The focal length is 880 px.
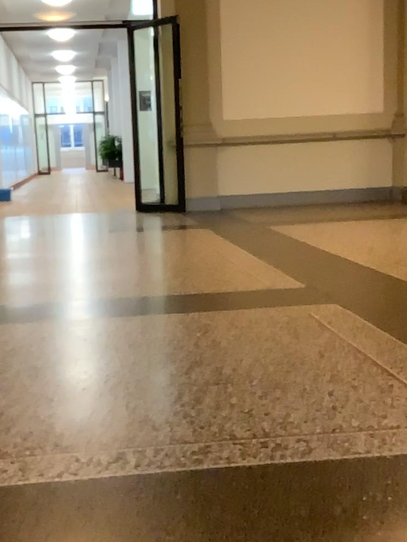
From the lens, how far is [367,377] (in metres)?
2.93

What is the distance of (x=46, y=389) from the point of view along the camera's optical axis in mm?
2852

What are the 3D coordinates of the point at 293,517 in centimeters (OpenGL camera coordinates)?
(19, -52, -186)

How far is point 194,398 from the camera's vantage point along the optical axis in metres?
2.73

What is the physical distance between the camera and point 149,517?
187 cm

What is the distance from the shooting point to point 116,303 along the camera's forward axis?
4248 mm

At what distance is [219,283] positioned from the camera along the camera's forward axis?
15.3 feet

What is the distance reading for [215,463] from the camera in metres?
2.16

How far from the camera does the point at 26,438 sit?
237cm

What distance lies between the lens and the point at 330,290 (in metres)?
4.36
